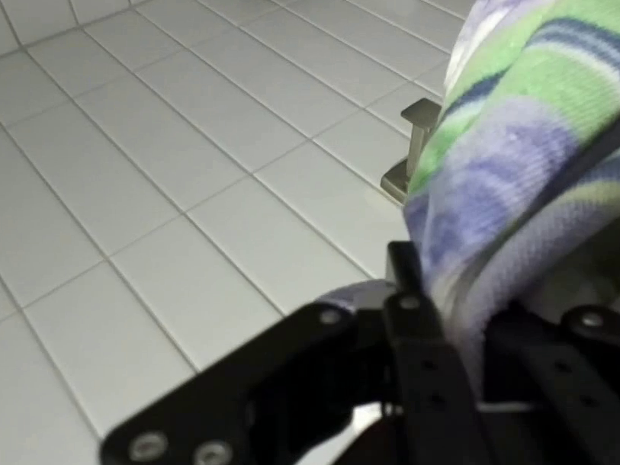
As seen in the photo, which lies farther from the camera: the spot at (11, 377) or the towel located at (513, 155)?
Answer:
The spot at (11, 377)
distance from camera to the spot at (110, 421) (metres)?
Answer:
0.383 metres
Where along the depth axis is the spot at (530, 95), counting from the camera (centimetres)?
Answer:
12.4 centimetres
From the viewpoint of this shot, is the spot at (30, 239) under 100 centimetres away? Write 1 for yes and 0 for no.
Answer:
1
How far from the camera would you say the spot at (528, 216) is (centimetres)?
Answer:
12.5 centimetres
